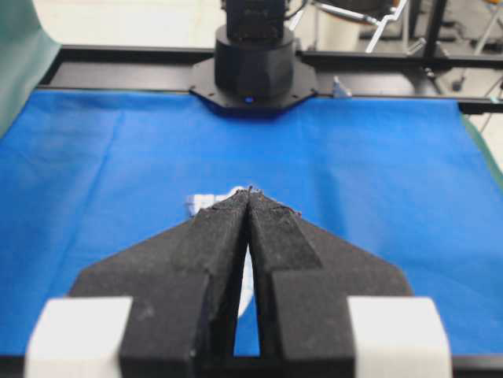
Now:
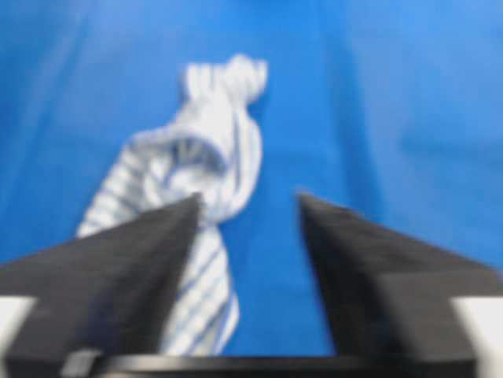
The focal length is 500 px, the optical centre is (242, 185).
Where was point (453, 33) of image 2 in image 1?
[422, 162]
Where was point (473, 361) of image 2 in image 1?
on the gripper
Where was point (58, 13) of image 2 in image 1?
[81, 150]
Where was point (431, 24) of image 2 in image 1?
[402, 155]
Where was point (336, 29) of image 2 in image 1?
[321, 160]
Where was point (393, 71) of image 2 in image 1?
[371, 194]
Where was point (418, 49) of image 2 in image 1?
[392, 176]
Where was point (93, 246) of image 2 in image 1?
on the gripper
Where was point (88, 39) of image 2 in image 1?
[106, 172]
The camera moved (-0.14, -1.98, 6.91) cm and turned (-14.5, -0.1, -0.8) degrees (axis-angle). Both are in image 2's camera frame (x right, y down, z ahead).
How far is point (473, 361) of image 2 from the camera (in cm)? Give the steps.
In image 1: it moves with the camera, so can't triangulate
Depth ≈ 8.3 cm
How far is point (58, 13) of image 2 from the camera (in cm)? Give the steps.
In image 1: (81, 150)
Lens distortion: small
With the camera's turn undone = (81, 150) rotated by (14.5, 0.1, 0.8) degrees = (75, 15)
Shift in x = 75 − 58 = 17 px
Pixels from centre = 75 − 242 = -167 px
Depth = (focal length × move right − pixels from centre × move ahead) ÷ shift = (500 × (-0.14) − (-167) × 6.91) ÷ 17 = (-70 − (-1153.97)) ÷ 17 = 1083.97 ÷ 17 = 63.8 cm
